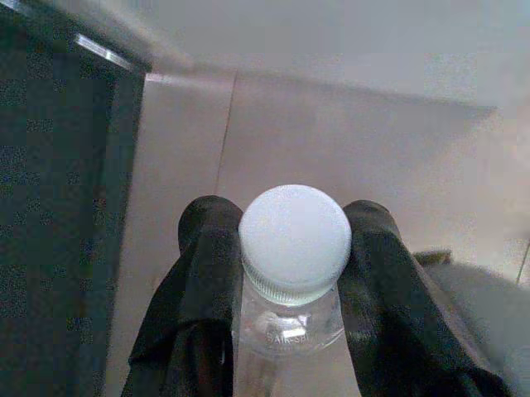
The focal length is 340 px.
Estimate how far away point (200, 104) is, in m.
0.681
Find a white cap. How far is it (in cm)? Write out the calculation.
Position in the image: (295, 231)
Edges: (289, 185), (303, 304)
Size in the image = sqrt((303 - 289)^2 + (304 - 185)^2) = 120 px
Actual size: about 3.0 cm
Distance = focal length * actual size / size in the image = 340 * 3.0 / 120 = 8.5 cm
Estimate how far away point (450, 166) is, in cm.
58.8
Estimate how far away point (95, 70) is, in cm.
60.8
